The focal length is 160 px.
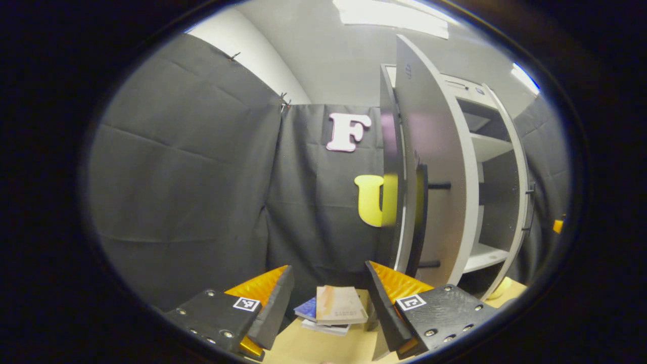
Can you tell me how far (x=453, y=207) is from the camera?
13.2cm

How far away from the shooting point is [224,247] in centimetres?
62.2

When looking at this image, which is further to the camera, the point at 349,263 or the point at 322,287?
the point at 349,263

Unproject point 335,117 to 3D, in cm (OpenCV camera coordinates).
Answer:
(9.0, -55.8, 109.8)

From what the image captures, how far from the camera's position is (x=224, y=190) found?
674mm

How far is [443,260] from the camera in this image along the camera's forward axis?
0.418 ft

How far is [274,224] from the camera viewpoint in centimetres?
92.0

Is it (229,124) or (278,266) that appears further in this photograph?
(278,266)

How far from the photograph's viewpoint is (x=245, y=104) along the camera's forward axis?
0.802 meters

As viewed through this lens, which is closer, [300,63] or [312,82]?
[300,63]

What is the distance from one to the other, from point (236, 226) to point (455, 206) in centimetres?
85.7

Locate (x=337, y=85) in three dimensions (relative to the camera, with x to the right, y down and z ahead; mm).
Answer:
(245, -1936, 2290)

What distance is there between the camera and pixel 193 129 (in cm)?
49.9

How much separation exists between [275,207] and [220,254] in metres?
0.462

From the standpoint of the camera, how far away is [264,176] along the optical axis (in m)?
0.953

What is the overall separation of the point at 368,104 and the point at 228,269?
344.8 cm

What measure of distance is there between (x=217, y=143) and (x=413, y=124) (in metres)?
0.795
